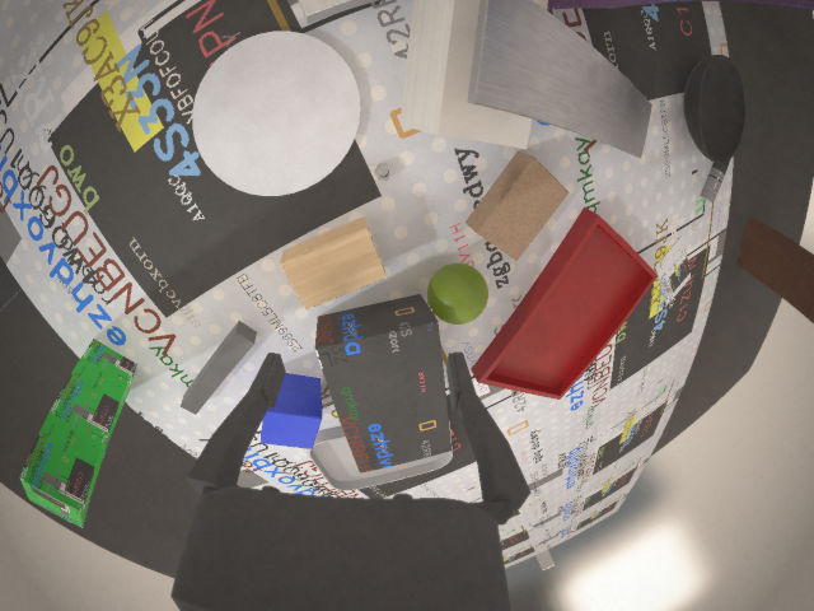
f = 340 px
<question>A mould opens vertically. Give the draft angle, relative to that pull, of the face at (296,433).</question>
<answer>90 degrees</answer>
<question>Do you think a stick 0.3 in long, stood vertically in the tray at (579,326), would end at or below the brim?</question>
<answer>yes</answer>
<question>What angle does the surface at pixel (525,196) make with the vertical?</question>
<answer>90 degrees</answer>
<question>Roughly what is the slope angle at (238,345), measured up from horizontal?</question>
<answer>0 degrees</answer>
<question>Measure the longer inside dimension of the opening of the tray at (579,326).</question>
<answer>6.5 in</answer>
